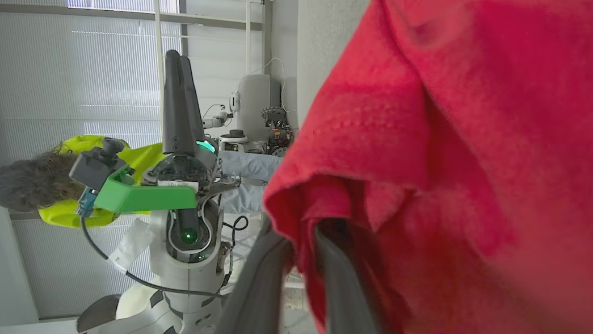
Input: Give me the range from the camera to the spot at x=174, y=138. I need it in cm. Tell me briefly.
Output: Roughly 24.7cm.
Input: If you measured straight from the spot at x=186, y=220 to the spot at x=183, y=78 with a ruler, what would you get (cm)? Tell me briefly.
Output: My estimate is 13.4cm.
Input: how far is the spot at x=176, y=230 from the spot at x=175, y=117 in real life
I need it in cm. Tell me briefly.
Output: ~11.2cm
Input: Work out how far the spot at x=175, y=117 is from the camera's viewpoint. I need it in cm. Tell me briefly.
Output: It's 24.2cm away.
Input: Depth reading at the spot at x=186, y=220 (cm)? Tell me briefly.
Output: That's 27.3cm.
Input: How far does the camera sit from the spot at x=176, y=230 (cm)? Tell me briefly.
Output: The depth is 27.4cm.
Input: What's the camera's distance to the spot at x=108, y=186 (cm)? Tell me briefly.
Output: 22.7cm.
